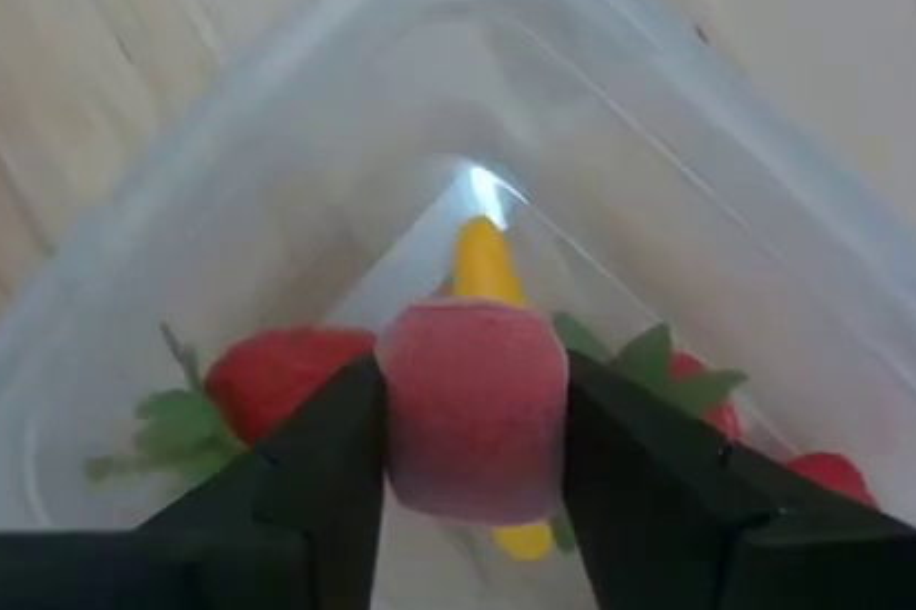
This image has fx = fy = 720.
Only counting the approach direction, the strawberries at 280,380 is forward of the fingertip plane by 0.9 centimetres.
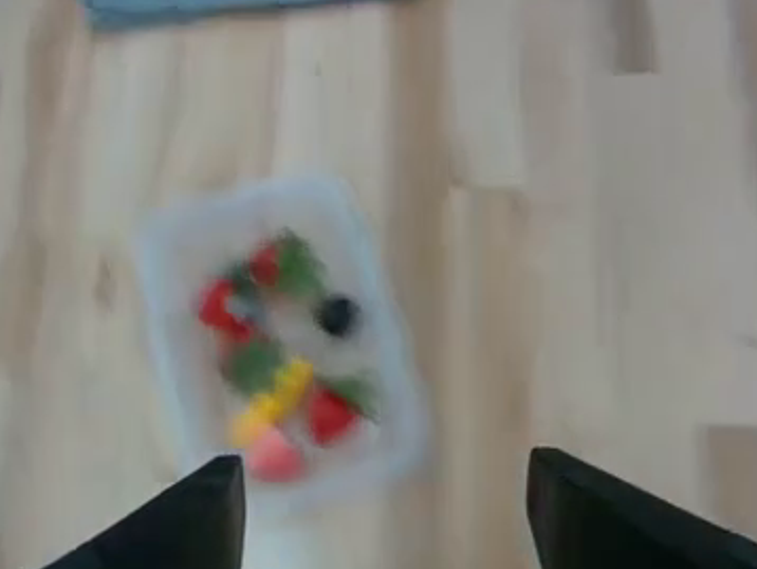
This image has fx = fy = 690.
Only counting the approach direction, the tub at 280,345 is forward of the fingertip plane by 27.0 centimetres.
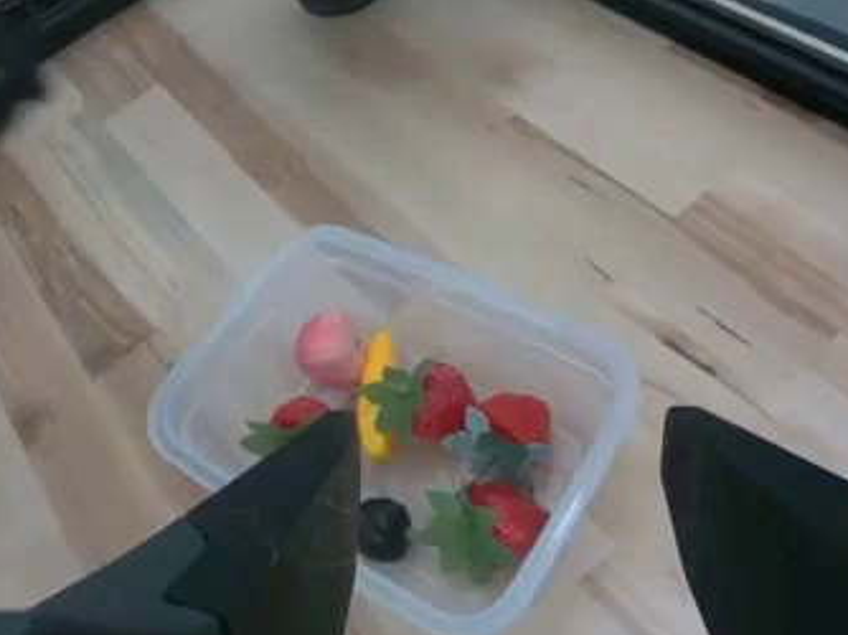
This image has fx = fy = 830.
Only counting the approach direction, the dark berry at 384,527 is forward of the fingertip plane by 17.3 centimetres.
